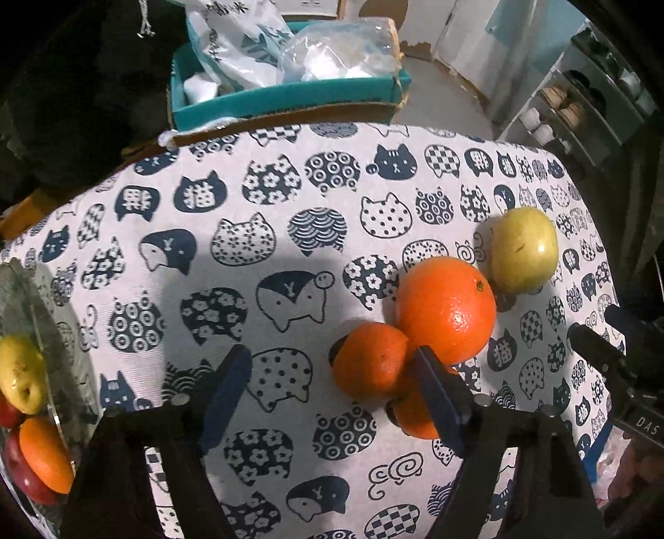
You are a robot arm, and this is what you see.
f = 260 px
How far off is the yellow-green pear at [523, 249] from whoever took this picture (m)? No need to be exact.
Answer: About 0.15 m
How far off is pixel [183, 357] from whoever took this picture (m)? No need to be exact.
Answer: About 0.12 m
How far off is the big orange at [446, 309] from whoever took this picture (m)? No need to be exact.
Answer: About 0.12 m
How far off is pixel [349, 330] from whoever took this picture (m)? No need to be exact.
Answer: About 0.15 m
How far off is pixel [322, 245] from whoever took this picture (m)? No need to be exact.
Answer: About 0.17 m
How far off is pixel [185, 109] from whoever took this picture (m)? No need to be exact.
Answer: About 0.21 m
